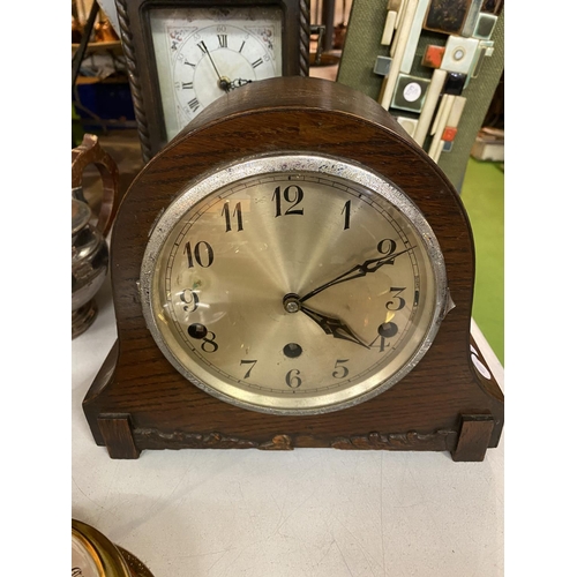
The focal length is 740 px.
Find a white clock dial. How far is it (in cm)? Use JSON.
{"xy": [211, 57], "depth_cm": 66.8}
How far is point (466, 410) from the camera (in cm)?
52.6
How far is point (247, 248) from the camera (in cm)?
48.0
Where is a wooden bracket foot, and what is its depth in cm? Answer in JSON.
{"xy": [473, 437], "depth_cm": 53.3}
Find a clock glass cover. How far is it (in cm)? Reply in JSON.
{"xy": [293, 283], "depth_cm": 49.0}
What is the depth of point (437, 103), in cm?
73.8
